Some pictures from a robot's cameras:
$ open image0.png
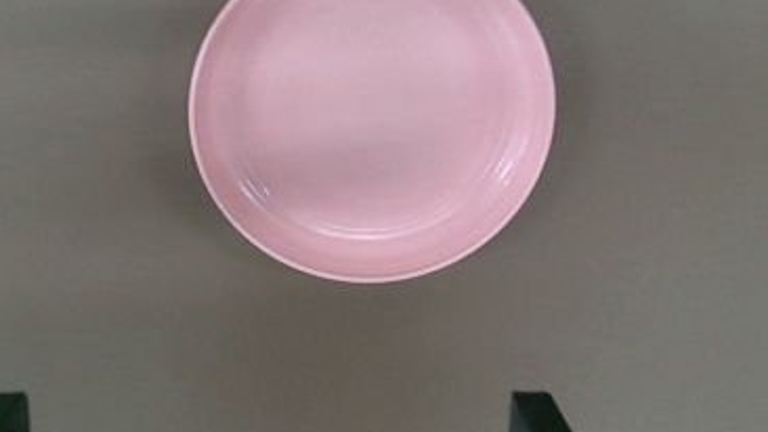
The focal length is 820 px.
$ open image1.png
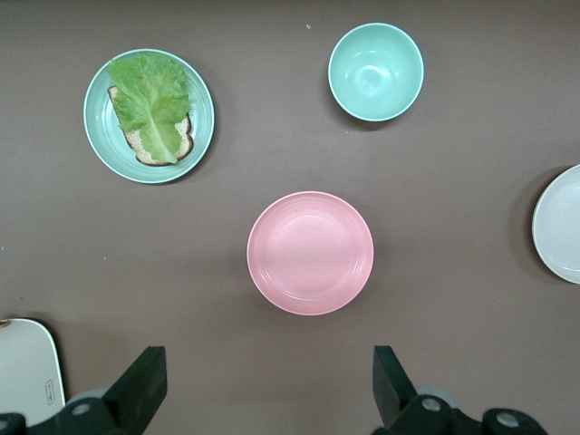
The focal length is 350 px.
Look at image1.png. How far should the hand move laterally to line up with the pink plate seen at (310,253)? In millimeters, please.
38 millimetres to the right
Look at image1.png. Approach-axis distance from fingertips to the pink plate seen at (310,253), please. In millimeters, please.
404 millimetres
